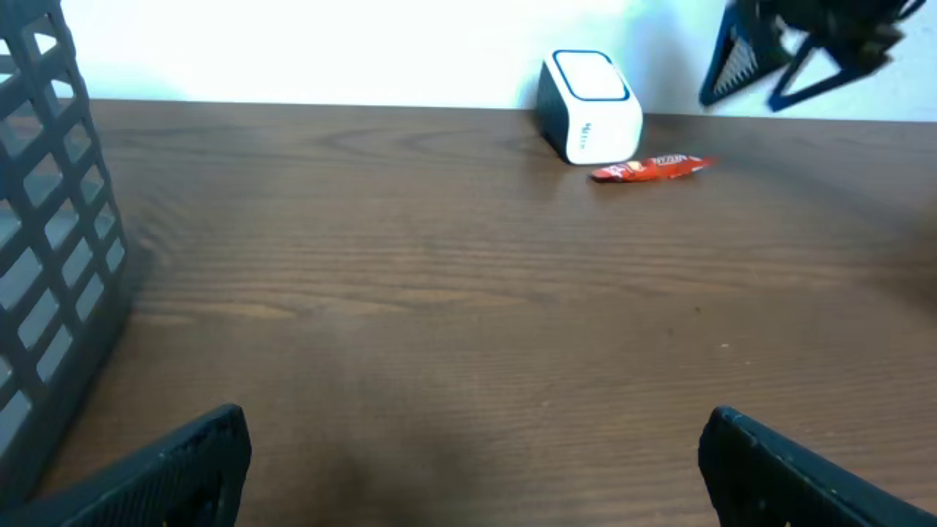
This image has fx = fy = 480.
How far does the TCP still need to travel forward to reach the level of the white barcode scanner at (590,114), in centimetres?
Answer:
42.8
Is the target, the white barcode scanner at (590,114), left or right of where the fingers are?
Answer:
right
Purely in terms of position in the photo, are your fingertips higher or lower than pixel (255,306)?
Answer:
lower
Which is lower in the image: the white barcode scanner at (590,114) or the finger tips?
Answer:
the finger tips
